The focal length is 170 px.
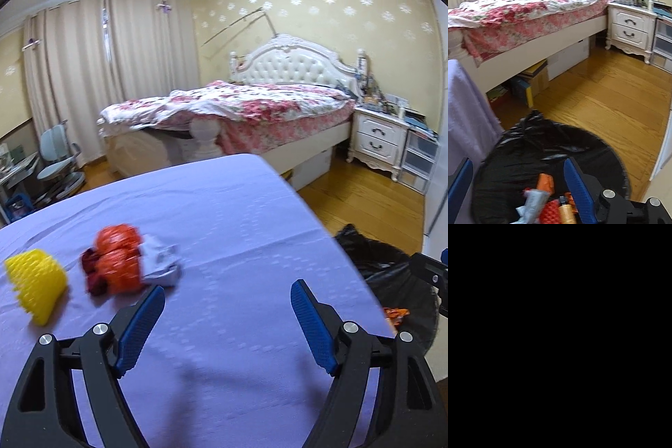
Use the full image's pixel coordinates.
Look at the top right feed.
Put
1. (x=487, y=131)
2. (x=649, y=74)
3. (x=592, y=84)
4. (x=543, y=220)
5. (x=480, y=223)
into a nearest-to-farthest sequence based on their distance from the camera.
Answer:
(x=480, y=223)
(x=543, y=220)
(x=487, y=131)
(x=592, y=84)
(x=649, y=74)

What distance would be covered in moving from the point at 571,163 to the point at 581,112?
962 mm

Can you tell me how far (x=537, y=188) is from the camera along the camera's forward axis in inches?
12.81

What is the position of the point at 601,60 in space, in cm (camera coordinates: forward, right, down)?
(160.2, 43.1, -50.8)

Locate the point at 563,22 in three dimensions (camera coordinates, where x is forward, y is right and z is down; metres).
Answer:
(1.064, 0.054, -0.621)

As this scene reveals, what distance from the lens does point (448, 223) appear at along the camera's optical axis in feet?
0.17

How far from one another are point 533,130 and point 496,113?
77.1cm

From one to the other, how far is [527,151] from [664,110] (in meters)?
1.15

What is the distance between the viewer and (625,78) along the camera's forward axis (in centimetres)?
137.0

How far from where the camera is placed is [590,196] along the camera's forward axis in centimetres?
7.7

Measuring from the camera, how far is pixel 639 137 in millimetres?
919

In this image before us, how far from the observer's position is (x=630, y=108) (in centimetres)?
109.7

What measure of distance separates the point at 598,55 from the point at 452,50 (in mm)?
1448

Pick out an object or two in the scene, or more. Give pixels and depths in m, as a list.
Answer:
- amber bottle (567,217): 0.257 m
- black-lined trash bin (546,144): 0.359 m
- wooden floor (600,94): 1.201 m
- bed (518,12): 0.730 m
- white nightstand (629,23): 1.464 m
- grey tube (532,205): 0.262 m

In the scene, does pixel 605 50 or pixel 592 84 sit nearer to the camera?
pixel 592 84

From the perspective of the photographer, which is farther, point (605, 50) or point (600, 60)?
point (605, 50)

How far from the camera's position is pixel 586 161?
0.32 meters

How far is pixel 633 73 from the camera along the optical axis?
1441 millimetres
